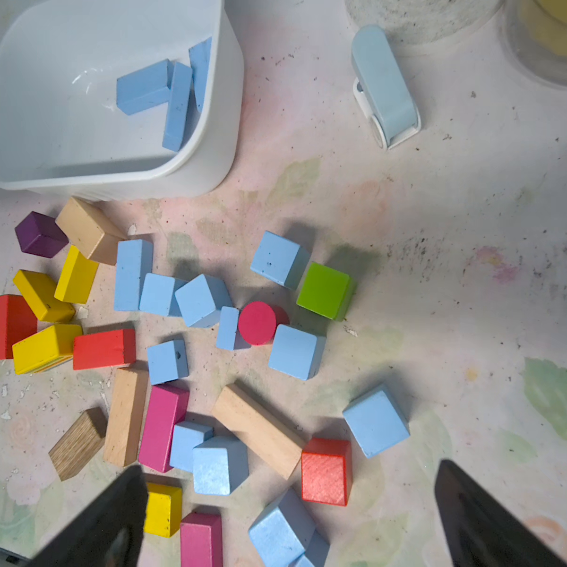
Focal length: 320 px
Input: Which one is less far from the gripper tips: the lone blue cube seen at [376, 421] or the long blue brick seen at [133, 274]?
Output: the lone blue cube
Input: How far are you from the bare-wood block seen at [90, 230]? Measure from the fingertips. (in cm)
Output: 28.6 centimetres
Input: Given the gripper's current pointing direction, how far ahead of the fingertips is the red cylinder seen at [260, 322]? (in cm)
Output: 13.4 centimetres
Input: Tell me if the tool tip is pointed at the red cylinder seen at [260, 322] with no more than 2 centimetres of miss.
Output: nope
Input: how far is the pink bars seen at [161, 426] in front of gripper along the direction its pointing
(in cm)
Output: 12.7 centimetres
Input: You're trying to reach the pink bars seen at [161, 426]. Move left or right?
Output: left
